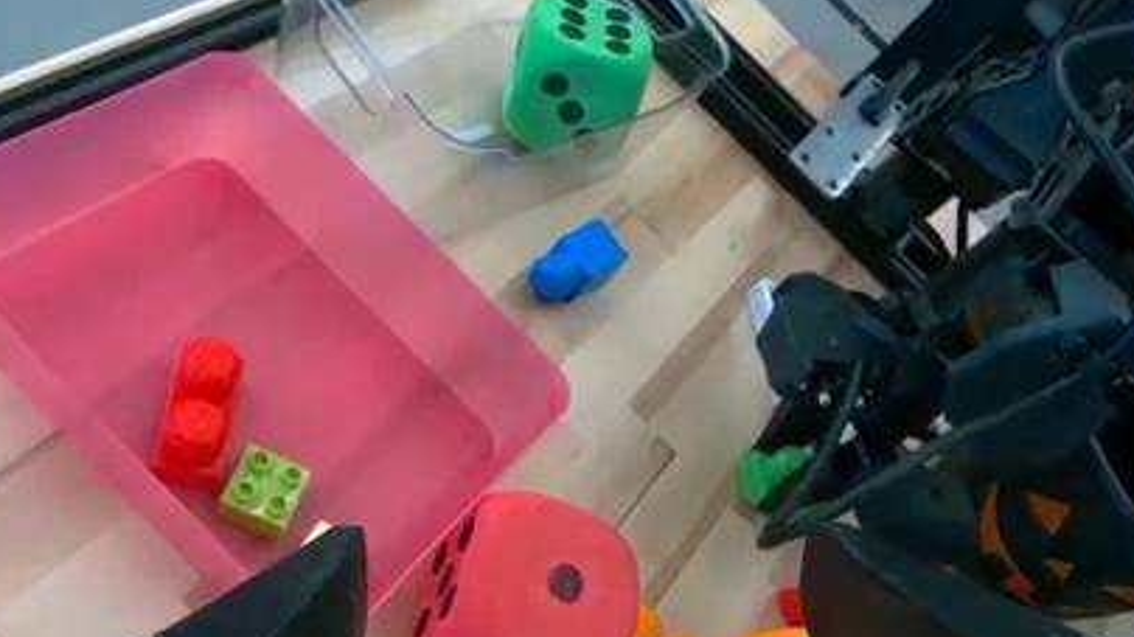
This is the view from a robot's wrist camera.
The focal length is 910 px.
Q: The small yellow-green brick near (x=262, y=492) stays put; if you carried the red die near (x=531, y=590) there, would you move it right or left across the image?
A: left
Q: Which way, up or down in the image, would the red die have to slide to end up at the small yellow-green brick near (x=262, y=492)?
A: up
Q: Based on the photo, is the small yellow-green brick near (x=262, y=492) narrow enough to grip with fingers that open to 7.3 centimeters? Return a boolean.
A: true
